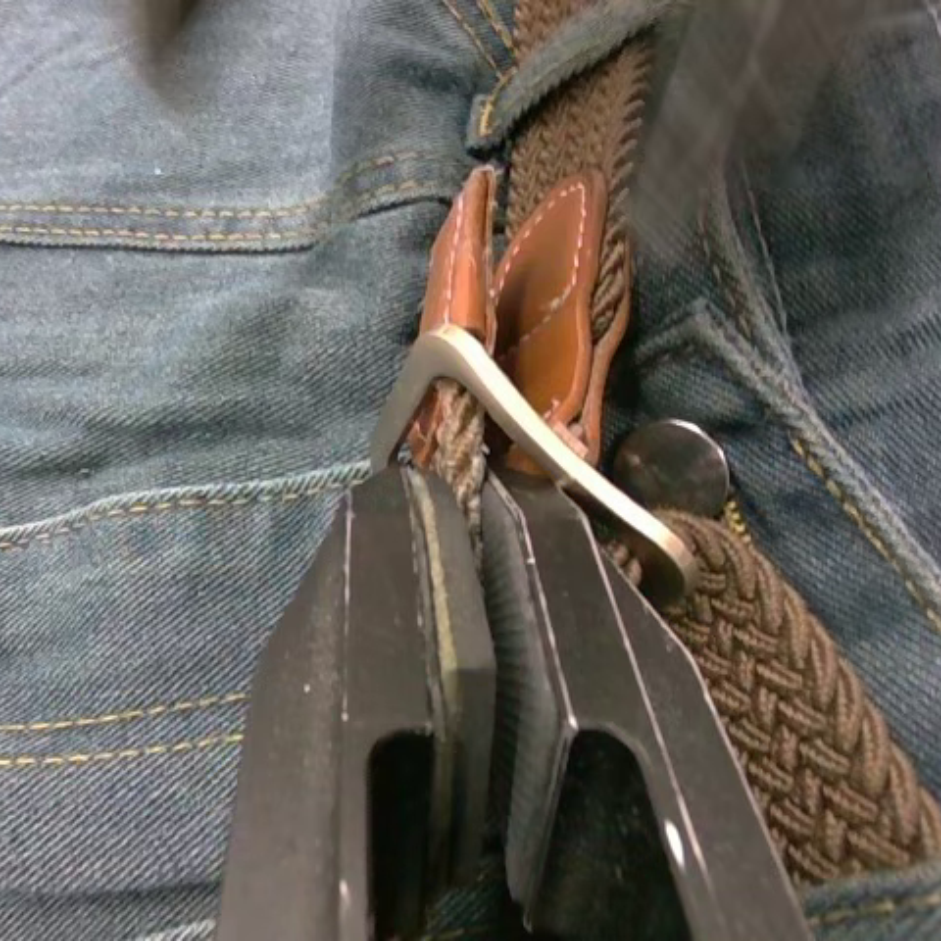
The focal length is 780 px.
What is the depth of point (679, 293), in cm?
10.7
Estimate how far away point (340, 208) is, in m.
0.142
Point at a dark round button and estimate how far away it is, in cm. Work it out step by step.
Position in the image: (671, 465)
Edge pixels: (617, 458), (728, 472)
Size in the image = sqrt((728 - 617)^2 + (472 - 458)^2) = 112 px
True size ≈ 1.4 cm
Distance = focal length * true size / size in the image = 780 * 1.4 / 112 = 9.8 cm
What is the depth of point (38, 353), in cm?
14.4
